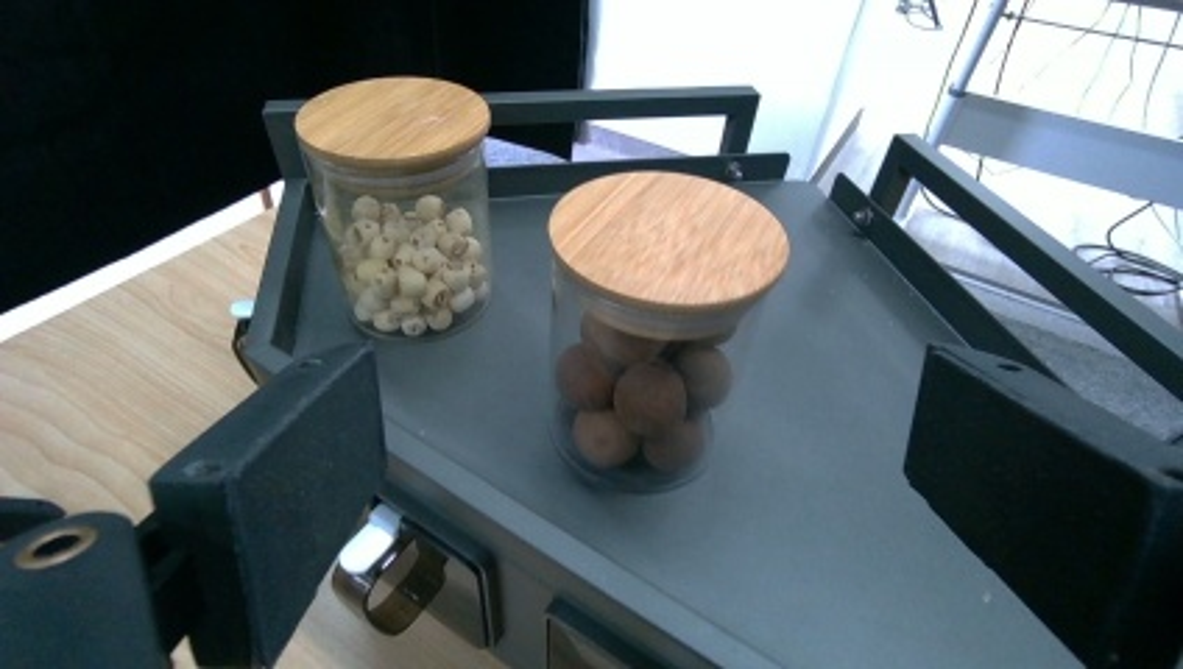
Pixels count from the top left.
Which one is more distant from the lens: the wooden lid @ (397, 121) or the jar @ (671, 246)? the wooden lid
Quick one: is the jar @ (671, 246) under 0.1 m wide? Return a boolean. true
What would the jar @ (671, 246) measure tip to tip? 10 cm
